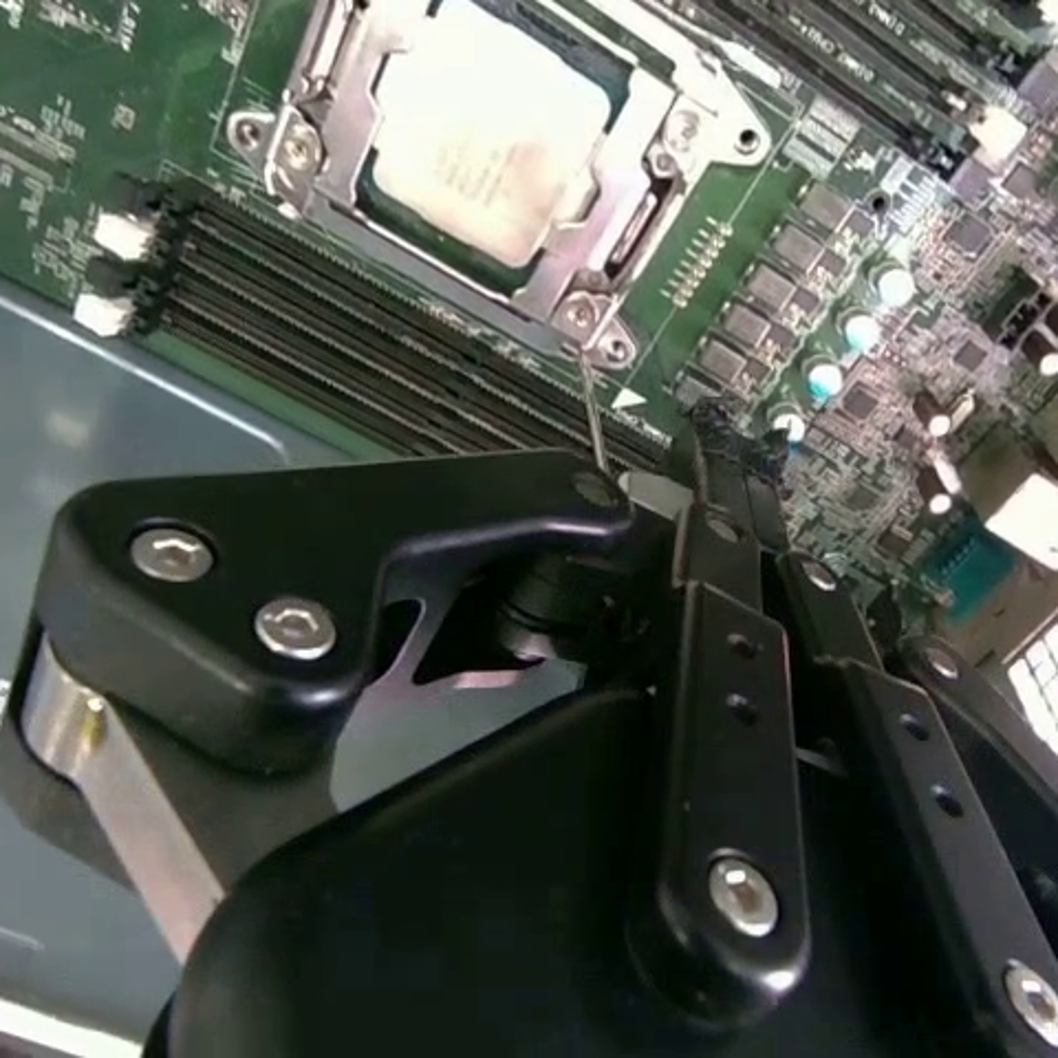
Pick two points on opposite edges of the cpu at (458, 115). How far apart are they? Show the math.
Physical size ~ 4.7 cm
Endpoints: (389, 67), (583, 204)
Size in pixels = sqrt((583 - 389)**2 + (204 - 67)**2) = 237 px
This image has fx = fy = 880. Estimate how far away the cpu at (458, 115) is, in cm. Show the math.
Depth = focal length * physical size / size in pixels = 880 * 4.7 / 237 = 17.5 cm
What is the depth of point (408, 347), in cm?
21.3
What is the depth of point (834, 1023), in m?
0.064
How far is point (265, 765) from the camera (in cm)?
7.0
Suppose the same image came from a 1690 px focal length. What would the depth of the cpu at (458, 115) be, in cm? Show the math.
Depth = focal length * physical size / size in pixels = 1690 * 4.7 / 237 = 33.5 cm
